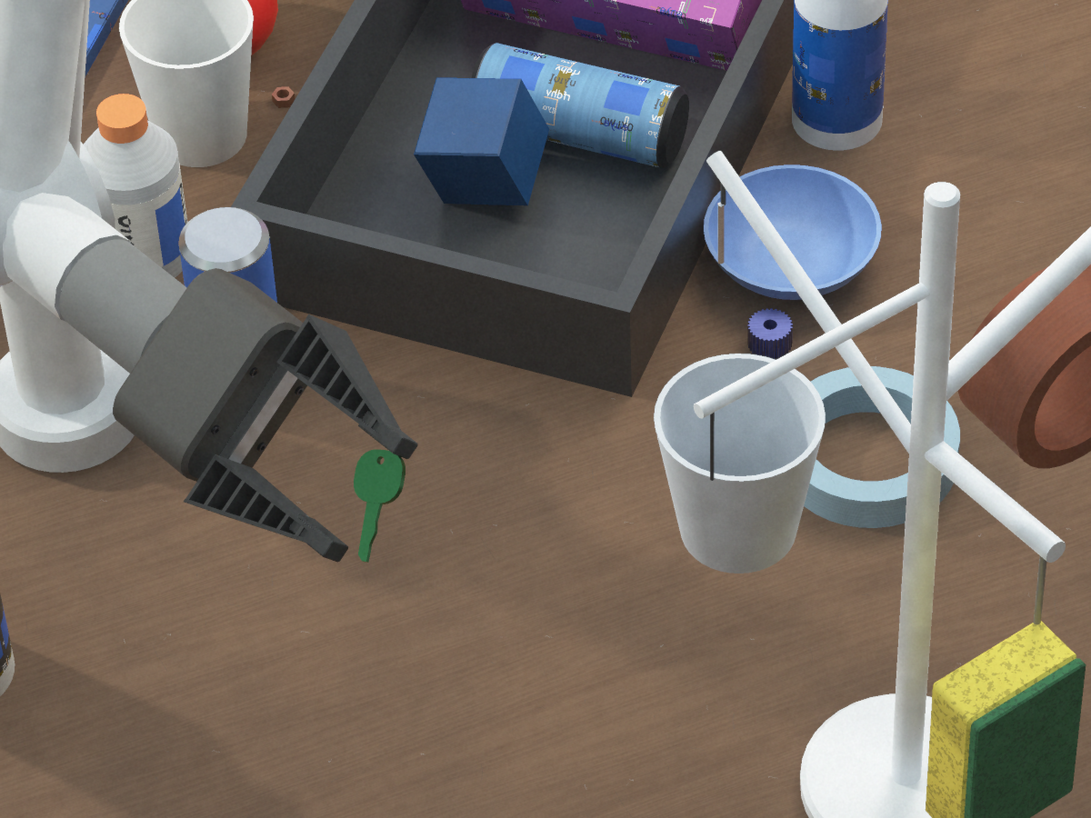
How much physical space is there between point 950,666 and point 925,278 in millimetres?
427

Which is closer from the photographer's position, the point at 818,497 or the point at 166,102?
the point at 818,497

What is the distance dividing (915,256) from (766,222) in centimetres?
47.1

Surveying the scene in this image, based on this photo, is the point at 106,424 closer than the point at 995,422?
No

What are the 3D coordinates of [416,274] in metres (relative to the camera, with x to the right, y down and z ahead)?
(-0.078, -0.081, 2.368)

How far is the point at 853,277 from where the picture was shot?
240.2 cm

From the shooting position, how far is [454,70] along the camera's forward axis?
8.433 feet

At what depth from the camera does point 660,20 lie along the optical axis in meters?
2.520

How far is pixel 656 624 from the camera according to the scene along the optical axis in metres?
2.260

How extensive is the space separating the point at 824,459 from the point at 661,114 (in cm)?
26.6

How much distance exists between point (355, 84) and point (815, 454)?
72.3cm

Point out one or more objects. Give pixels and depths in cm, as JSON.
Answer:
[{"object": "nut", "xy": [283, 94], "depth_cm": 256.1}]

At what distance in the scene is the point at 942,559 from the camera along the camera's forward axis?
2.285 meters

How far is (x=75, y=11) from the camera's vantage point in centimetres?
196.9

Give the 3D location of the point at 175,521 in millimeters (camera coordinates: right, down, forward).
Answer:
(-219, 66, 2323)

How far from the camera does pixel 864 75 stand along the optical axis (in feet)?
8.104

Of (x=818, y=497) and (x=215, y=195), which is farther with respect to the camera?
(x=215, y=195)

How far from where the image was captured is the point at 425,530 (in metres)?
2.312
